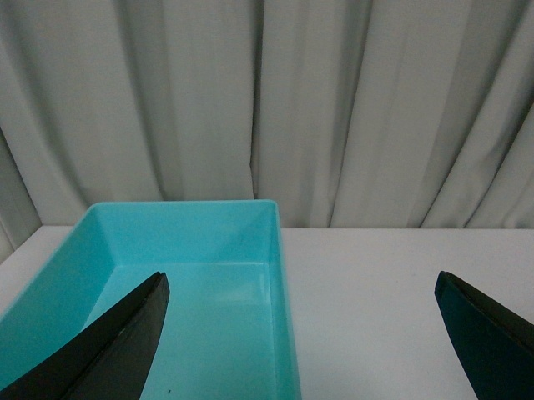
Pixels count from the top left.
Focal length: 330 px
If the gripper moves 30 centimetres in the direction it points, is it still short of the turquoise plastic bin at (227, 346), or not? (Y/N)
N.
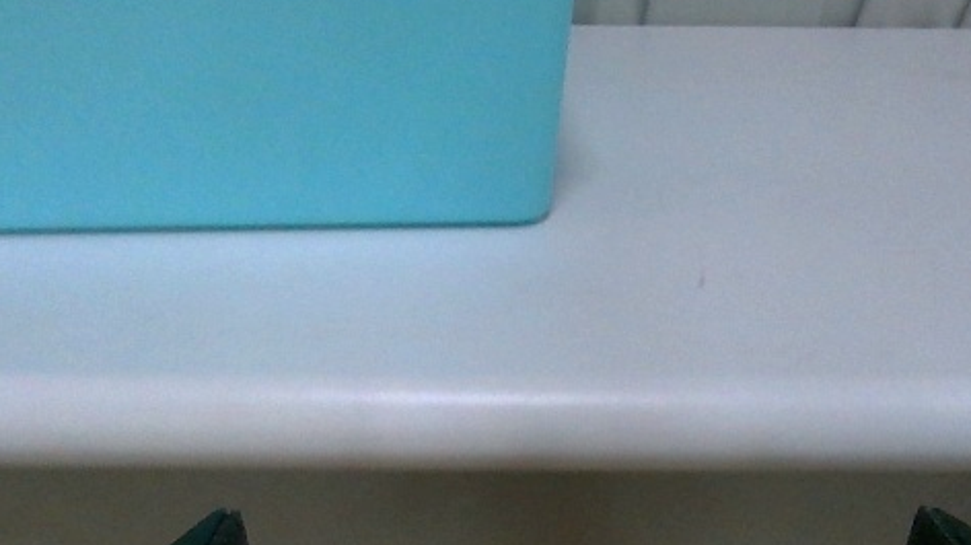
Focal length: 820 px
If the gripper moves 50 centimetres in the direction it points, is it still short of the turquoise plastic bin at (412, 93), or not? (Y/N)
N.
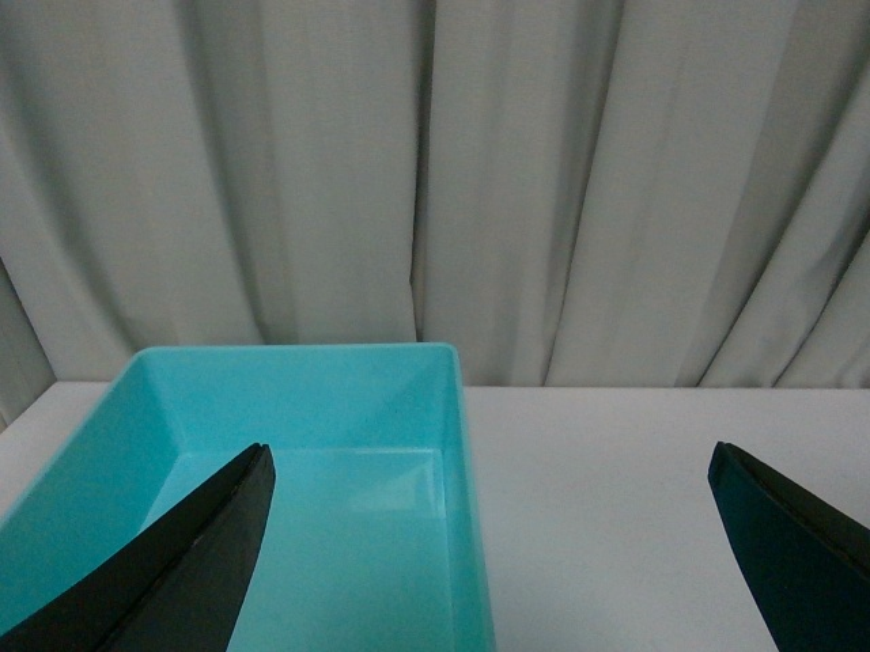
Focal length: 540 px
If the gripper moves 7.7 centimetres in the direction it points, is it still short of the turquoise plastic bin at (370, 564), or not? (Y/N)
Y.
